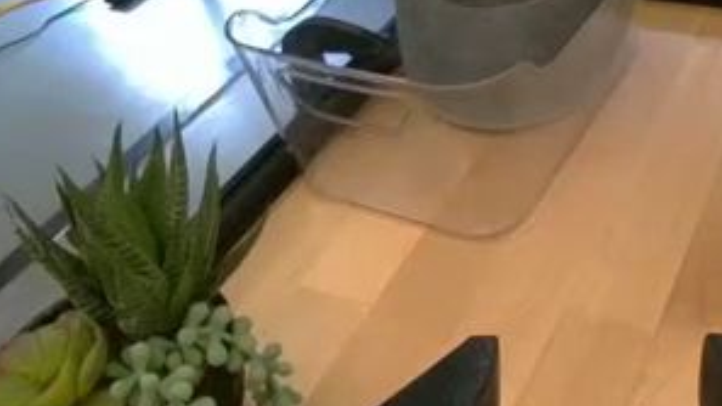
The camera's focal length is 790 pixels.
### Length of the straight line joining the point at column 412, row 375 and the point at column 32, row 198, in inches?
75.5 inches.

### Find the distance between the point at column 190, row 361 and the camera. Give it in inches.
12.4 inches.

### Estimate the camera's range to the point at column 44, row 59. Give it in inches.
104.6 inches.

